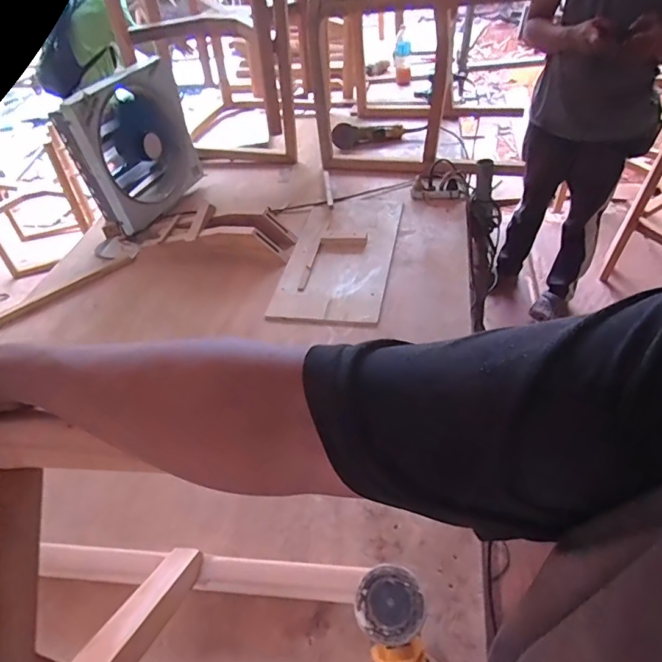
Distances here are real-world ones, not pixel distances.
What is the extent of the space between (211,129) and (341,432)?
2210 millimetres

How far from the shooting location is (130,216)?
1462mm

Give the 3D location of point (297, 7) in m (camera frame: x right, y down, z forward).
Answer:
(-0.130, -1.244, 1.804)

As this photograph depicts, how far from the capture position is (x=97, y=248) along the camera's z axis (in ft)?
4.850

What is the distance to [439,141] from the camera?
1.752 m

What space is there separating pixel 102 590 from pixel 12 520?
49.9 cm

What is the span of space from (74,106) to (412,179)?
3.312 feet

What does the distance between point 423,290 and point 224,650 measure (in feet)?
2.731

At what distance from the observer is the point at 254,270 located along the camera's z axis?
4.278 feet

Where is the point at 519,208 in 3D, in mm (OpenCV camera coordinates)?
(837, -542, 2084)

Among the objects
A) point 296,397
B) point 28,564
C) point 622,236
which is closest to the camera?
point 296,397

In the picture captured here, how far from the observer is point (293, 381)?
0.847 ft

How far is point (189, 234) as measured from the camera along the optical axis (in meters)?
1.387

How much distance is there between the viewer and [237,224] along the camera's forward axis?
131.9 centimetres

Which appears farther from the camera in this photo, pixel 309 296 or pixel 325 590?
pixel 309 296

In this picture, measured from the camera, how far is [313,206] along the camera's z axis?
152.4 centimetres

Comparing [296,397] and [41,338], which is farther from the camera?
[41,338]

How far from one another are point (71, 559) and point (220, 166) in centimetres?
141.7

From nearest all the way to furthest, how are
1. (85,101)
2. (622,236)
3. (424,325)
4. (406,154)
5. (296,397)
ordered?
(296,397) → (424,325) → (85,101) → (406,154) → (622,236)

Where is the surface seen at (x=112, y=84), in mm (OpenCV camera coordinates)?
(-620, -699, 1332)

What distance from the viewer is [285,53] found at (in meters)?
1.650

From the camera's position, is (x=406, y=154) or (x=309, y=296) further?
(x=406, y=154)

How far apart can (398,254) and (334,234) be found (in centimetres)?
20.1
